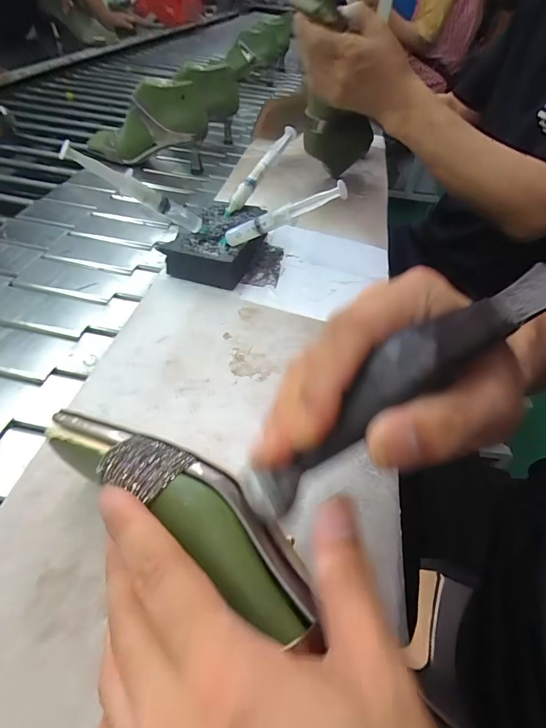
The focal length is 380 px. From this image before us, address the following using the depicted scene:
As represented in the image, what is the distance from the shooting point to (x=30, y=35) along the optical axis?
152.0 cm

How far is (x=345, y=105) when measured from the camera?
48.4 cm

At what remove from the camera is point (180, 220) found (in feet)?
1.26

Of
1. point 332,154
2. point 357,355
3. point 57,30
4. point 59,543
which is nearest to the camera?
point 357,355

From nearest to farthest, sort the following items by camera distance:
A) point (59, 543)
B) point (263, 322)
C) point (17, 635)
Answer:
point (17, 635) → point (59, 543) → point (263, 322)

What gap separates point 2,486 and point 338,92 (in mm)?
543

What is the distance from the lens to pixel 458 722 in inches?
5.76

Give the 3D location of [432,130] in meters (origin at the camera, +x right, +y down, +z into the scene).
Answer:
(0.193, -0.283, 0.459)

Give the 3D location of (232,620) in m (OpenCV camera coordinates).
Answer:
(-0.014, 0.086, 0.127)

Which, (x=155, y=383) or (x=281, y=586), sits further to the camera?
(x=155, y=383)

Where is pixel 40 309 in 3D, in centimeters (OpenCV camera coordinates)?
(-26.9, -6.3, 43.8)

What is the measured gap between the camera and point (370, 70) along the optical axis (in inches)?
17.39

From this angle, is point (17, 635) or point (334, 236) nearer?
point (17, 635)

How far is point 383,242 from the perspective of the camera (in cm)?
50.6

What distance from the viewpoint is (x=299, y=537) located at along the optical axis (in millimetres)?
188

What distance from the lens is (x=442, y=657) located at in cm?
16.2

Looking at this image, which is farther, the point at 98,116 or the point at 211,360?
the point at 98,116

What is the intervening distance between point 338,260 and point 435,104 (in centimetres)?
22.4

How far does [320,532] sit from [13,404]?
327 mm

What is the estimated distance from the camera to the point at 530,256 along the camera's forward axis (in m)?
0.62

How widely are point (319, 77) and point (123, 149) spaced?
0.44m

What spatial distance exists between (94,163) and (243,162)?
0.41 m

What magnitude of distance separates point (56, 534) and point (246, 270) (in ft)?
0.97
